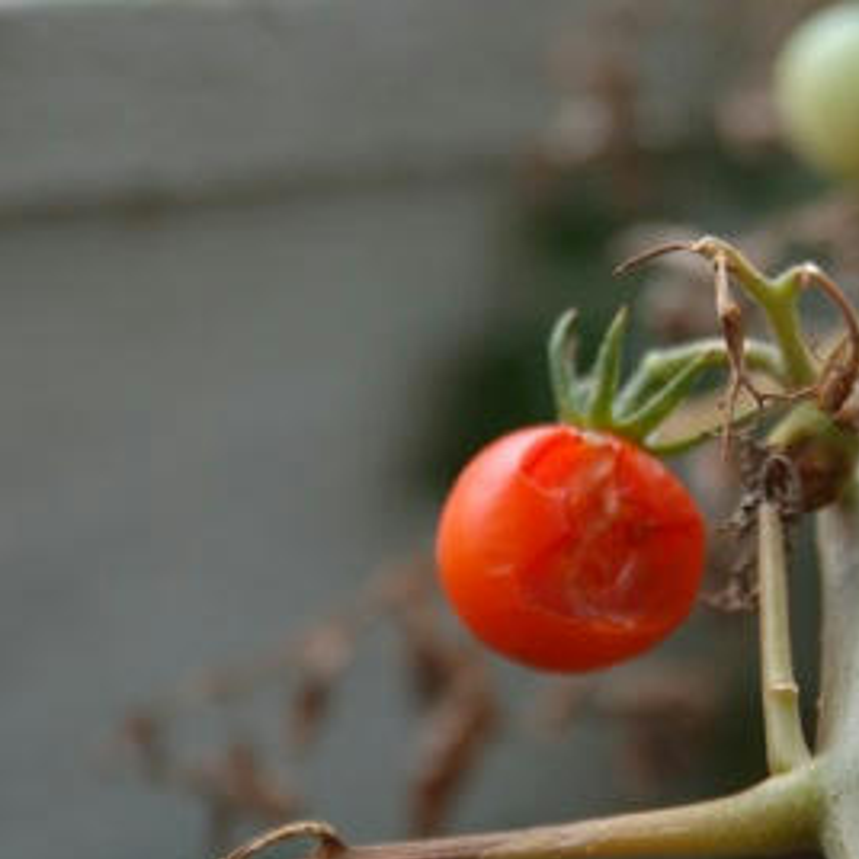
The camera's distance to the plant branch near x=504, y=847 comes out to 231 millimetres.
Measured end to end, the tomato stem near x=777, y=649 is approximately 24 millimetres.
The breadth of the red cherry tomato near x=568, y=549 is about 26 millimetres.
